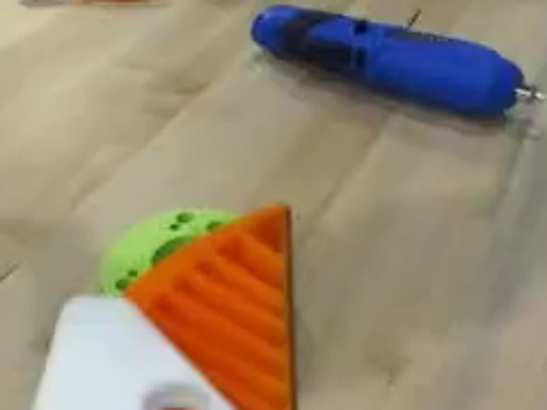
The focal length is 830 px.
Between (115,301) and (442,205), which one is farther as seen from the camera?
(442,205)

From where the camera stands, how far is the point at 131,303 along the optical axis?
0.157 meters

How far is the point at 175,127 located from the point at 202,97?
1.67 inches

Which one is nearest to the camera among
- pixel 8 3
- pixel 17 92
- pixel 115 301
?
pixel 115 301

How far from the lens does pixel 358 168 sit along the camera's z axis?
0.514 m

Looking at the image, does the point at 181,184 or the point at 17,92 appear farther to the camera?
the point at 17,92

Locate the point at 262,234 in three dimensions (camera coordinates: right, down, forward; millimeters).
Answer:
(-2, 6, 178)

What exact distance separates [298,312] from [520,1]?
422mm

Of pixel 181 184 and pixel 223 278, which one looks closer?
pixel 223 278

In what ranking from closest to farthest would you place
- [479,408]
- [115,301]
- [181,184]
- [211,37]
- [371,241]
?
[115,301], [479,408], [371,241], [181,184], [211,37]

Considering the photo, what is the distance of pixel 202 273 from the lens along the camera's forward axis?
16.9 centimetres

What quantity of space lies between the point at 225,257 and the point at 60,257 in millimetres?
301

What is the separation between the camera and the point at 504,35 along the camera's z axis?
65.6 cm

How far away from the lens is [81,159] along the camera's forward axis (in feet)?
1.749

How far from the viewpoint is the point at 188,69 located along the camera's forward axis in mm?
629

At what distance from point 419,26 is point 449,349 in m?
0.357

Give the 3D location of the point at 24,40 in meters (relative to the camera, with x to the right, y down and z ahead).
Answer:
(-0.204, -0.135, 0.682)

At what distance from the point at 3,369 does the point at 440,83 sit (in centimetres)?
31.9

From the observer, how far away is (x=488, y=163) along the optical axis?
51.1 centimetres

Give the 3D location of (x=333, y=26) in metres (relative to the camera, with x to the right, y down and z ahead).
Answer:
(0.042, -0.127, 0.592)

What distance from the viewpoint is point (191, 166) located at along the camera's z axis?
521 millimetres

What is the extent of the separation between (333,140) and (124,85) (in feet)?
0.560

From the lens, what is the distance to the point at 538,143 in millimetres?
528
